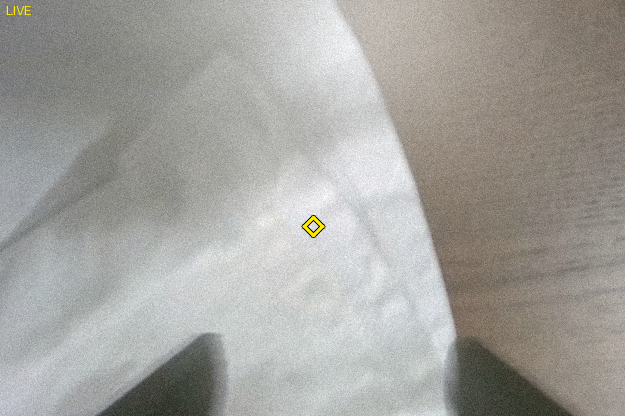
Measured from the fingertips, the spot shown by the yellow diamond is 7 cm away.
